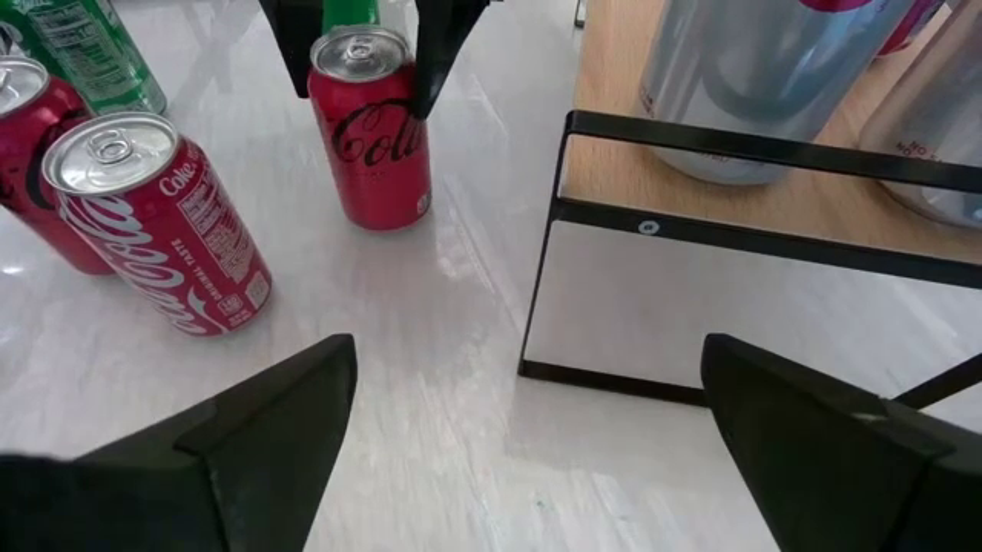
Suppose the red Coca-Cola can at x=144, y=204 and the green can at x=69, y=32 were shifted, keeping their distances from the camera, so it looked straight through both. Which would be at the back, the green can at x=69, y=32 or the red Coca-Cola can at x=144, y=204? Return JSON.
Answer:
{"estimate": "the green can"}
If a fog effect that thickens with distance were added to this image, which of the green can at x=69, y=32 or the red Coca-Cola can at x=144, y=204 would look more washed out? Return JSON.
Answer:
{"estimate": "the green can"}
